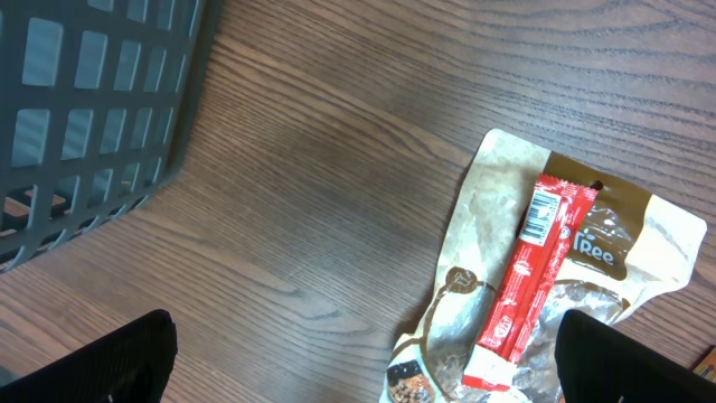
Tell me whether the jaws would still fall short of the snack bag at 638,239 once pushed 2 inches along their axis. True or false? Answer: true
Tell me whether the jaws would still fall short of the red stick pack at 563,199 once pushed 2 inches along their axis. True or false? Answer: true
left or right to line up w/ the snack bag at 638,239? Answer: right
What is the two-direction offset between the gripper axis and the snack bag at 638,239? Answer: 7.0 inches right, 1.9 inches down
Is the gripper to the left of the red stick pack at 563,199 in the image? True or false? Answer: true
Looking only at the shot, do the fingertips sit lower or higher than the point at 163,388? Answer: higher
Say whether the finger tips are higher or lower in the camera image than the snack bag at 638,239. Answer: lower
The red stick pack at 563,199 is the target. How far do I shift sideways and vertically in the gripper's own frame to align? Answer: 4.8 inches right, 0.8 inches down
